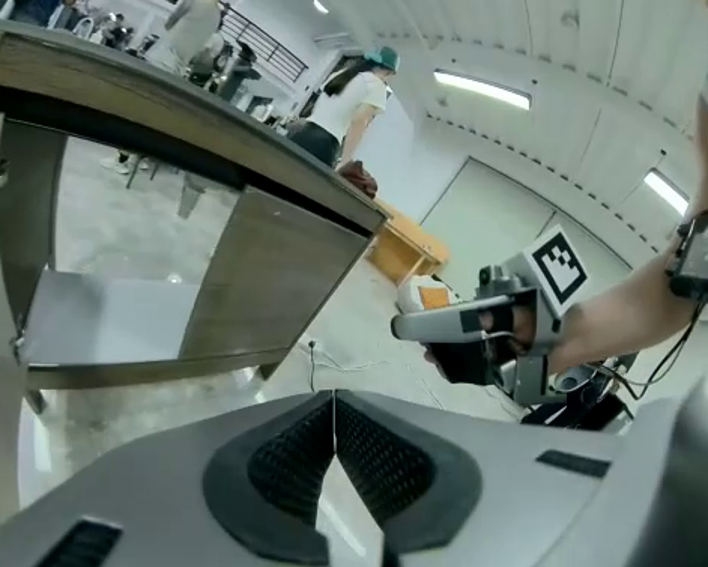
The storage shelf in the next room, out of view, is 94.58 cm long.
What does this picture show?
A tilted wide-angle view from a gripper shows a wooden piece of furniture with an open front, a person in a cap behind it, and an arm with a second gripper bearing a black-and-white marker.

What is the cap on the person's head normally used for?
It is worn to cover the head and shade the eyes.

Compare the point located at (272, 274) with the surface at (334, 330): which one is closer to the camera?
Looks like the point located at (272, 274).

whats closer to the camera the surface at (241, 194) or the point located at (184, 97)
That's the point located at (184, 97).

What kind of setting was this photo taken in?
An indoor workspace

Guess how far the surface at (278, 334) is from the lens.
Maybe 66.2 cm.

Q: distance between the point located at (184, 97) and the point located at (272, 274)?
My estimate is 36.4 cm.

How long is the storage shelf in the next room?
94.58 cm

